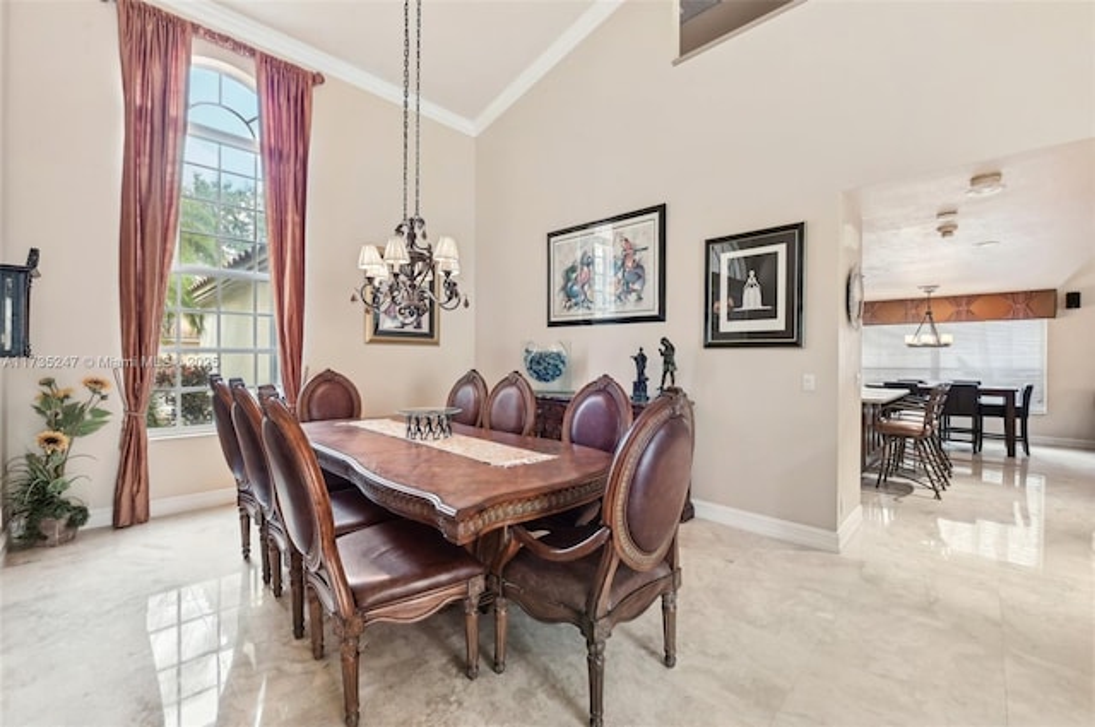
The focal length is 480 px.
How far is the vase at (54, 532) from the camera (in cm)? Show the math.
Opposite edges: (38, 529), (79, 529)
True span ≈ 26.3 cm
Span in pixels = 79 − 38 = 41 px
Distance from the camera = focal length × true span ÷ span in pixels = 480 × 26.3 ÷ 41 = 307.9 cm
